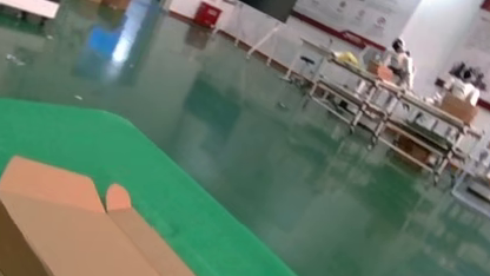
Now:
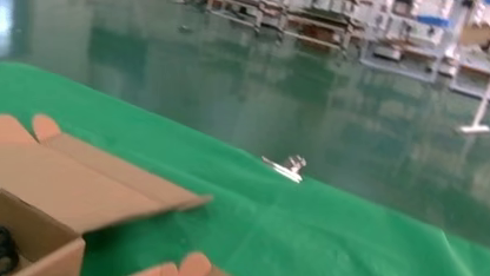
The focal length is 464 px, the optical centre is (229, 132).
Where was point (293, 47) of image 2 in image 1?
[384, 156]
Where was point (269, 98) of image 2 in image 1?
[344, 201]
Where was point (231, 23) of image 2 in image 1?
[328, 113]
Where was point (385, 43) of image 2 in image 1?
[484, 181]
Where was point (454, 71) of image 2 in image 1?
out of view
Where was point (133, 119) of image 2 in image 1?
[205, 211]
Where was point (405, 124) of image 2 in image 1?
out of view
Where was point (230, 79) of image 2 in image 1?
[311, 169]
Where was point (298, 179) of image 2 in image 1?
out of view
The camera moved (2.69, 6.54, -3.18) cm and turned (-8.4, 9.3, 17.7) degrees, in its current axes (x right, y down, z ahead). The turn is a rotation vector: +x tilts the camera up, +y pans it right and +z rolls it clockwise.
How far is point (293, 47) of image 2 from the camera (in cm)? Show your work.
Match in image 1: (384, 156)
Lens distortion: small
With the camera's turn undone = (384, 156) rotated by (8.4, -9.3, -17.7) degrees = (296, 54)
Disparity in y = 54 - 47 = 7 px, too small to triangulate
Depth by eye ≈ 471.1 cm
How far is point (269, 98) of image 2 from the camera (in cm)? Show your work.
Match in image 1: (344, 201)
Lens distortion: small
With the camera's turn undone = (344, 201) rotated by (8.4, -9.3, -17.7) degrees = (272, 107)
Disparity in y = 107 - 98 = 9 px, too small to triangulate
Depth by eye ≈ 327.6 cm
